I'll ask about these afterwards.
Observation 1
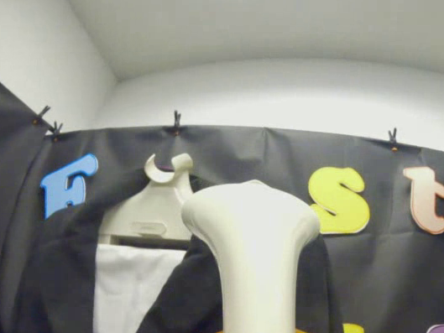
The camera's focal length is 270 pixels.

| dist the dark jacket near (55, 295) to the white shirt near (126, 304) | 0.09 m |
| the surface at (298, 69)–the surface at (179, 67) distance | 0.88 m |
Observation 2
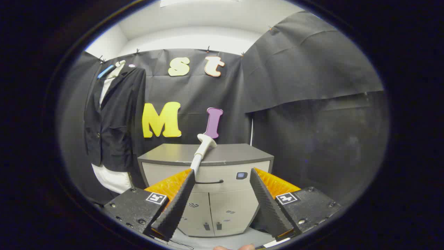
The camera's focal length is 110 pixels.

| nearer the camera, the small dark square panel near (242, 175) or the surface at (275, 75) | the small dark square panel near (242, 175) |
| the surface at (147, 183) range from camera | 0.31 m |
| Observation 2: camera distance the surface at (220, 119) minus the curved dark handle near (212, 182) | 0.67 m |
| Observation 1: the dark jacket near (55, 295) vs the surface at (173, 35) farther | the surface at (173, 35) |
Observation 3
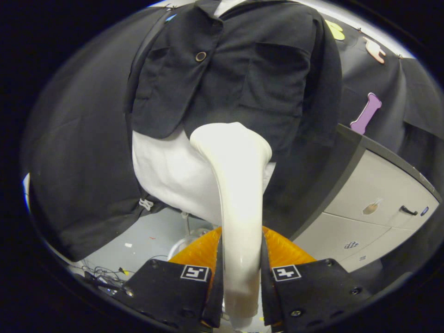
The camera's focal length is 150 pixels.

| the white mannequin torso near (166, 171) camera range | 0.31 m |
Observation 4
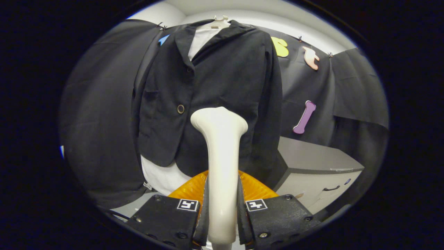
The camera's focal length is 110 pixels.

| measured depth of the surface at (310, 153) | 0.30 m |
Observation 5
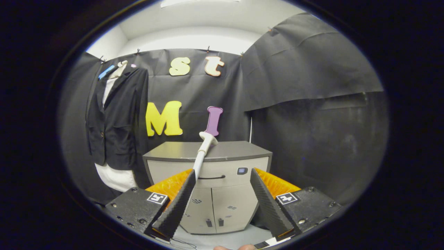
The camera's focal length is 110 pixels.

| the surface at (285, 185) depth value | 0.09 m |
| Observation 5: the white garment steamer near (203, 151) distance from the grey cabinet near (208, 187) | 0.18 m |
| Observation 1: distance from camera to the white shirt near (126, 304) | 0.22 m |
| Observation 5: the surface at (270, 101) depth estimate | 0.66 m |
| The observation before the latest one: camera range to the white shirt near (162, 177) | 0.29 m |
